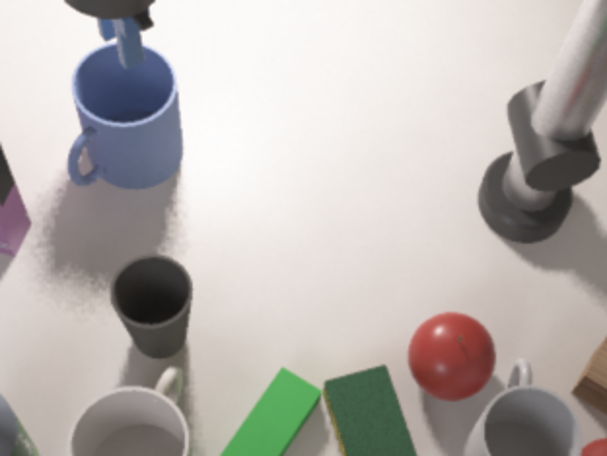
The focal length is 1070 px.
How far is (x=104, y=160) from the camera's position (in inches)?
39.82

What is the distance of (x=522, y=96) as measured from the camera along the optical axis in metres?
0.938

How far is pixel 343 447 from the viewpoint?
91.1cm

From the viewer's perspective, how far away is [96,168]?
3.345 feet

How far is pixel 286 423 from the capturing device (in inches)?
36.04

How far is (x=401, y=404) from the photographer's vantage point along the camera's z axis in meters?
0.955

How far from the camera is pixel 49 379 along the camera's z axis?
954mm
